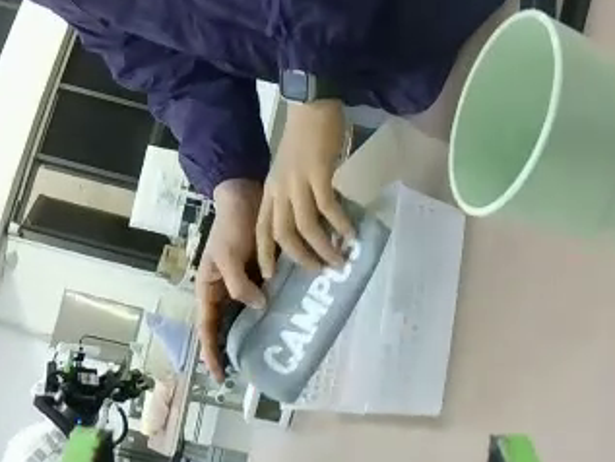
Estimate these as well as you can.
> Tell me the distance between the camera and the spot at (14,297). Use a full sentence.
In camera coordinates, the spot at (14,297) has a depth of 223.0 inches.
> Is the spot at (284,457) less than 25 inches away from where the picture was taken? Write 1 for yes and 0 for no.
0
> Depth of the spot at (156,26) from the viewer? Use a full sentence.
The distance from the camera to the spot at (156,26) comes out to 29.9 inches.
> What's the depth of the spot at (594,311) in this frame? Use a full sentence.
From where the picture was taken, the spot at (594,311) is about 16.9 inches away.
